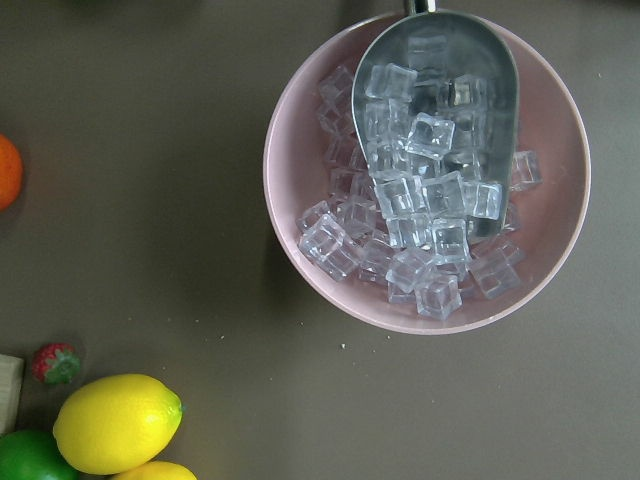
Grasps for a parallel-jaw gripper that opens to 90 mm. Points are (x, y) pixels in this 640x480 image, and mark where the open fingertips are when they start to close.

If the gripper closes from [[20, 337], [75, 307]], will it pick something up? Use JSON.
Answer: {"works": false, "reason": "misses"}

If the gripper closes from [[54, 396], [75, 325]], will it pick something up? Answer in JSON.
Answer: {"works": true}

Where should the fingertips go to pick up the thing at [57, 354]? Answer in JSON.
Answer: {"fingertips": [[51, 330], [76, 393]]}

